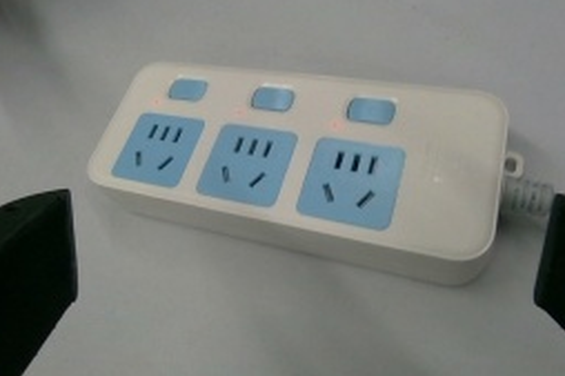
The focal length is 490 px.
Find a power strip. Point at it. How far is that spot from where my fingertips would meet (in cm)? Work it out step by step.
Where the fingertips would meet: at (293, 197), depth ~ 11.2 cm
Power strip: at (305, 170), depth ~ 18.5 cm
Forward = object depth - fingertip depth = 18.5 - 11.2 = 7.3 cm
Right of the fingertips ~ 1.1 cm
Down from the fingertips ~ -0.6 cm
Distance = sqrt(forward**2 + right**2 + down**2) = sqrt(7.3**2 + 1.1**2 + (-0.6)**2) = 7.4 cm
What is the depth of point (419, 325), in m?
0.174
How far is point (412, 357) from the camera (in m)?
0.170
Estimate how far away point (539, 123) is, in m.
0.202
